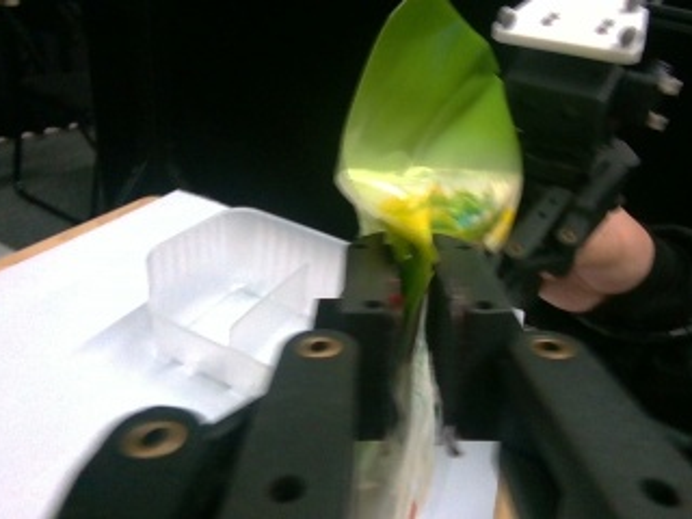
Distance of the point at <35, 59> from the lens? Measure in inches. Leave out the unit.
76.4
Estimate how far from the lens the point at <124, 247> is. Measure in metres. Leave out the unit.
0.531
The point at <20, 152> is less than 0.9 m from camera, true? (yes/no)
no
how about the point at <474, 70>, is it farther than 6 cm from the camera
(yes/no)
yes
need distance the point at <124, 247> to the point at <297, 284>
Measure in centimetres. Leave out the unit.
22.3
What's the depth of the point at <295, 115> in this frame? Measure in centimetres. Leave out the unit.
115.5
